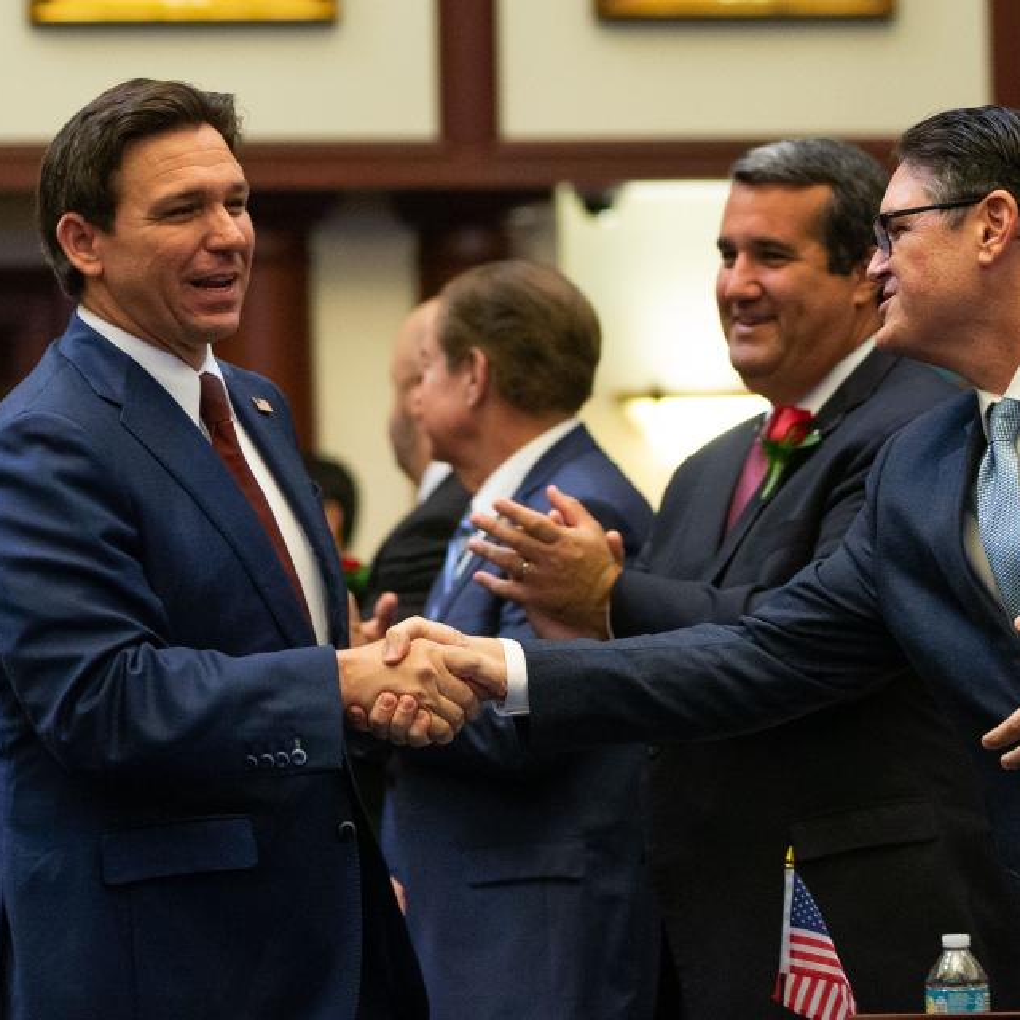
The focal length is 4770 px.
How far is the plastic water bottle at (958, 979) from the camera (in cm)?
672.8
